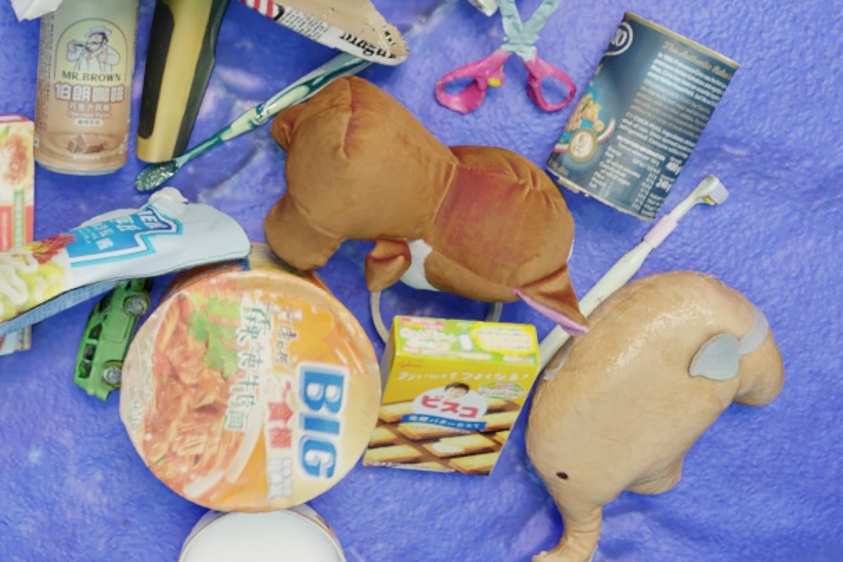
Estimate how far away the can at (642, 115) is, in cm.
78.0
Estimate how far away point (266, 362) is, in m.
0.728
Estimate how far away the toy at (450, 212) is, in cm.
76.0
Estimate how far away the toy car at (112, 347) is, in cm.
81.2
